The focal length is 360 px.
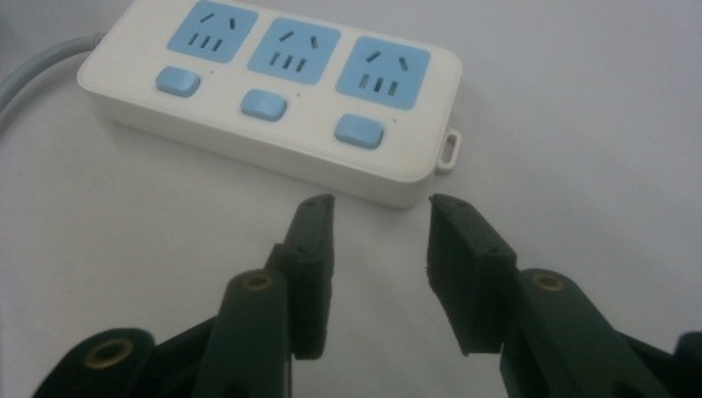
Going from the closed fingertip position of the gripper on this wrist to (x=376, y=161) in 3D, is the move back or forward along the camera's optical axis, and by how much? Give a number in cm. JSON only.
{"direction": "forward", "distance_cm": 2.7}

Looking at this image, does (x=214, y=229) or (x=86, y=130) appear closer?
(x=214, y=229)

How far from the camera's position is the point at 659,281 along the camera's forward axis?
14.6cm

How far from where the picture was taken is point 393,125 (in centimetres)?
14.5

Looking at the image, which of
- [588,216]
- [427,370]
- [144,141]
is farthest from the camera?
[144,141]

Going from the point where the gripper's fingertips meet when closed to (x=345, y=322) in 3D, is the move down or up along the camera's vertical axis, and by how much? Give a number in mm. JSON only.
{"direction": "down", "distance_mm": 43}

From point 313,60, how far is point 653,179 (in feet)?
0.537

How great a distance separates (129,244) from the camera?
16.0 centimetres

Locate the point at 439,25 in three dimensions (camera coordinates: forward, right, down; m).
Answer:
(0.206, 0.051, -0.099)

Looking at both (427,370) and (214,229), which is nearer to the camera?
(427,370)

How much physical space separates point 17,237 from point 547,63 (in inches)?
10.78

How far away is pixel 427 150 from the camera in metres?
0.140

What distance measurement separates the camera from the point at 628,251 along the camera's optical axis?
151 mm

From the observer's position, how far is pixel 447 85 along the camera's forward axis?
0.499 ft

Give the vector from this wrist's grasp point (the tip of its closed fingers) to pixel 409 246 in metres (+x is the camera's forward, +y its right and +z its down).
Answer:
(0.043, 0.017, 0.014)

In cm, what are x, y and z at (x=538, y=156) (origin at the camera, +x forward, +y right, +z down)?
(17.0, 9.0, -2.0)

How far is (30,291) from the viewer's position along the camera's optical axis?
6.00 inches

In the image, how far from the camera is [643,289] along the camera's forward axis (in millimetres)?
145

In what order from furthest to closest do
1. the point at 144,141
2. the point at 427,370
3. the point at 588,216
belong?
the point at 144,141, the point at 588,216, the point at 427,370

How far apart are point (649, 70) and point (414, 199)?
151 mm

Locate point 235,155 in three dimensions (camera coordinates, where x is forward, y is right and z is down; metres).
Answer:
(0.166, -0.053, -0.020)

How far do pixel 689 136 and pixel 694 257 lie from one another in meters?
0.062

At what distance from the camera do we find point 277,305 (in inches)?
2.47

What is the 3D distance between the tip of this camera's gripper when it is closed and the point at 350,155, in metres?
0.038

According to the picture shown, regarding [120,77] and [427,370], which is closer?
[427,370]

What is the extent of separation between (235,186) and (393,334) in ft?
0.316

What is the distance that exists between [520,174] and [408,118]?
6.3cm
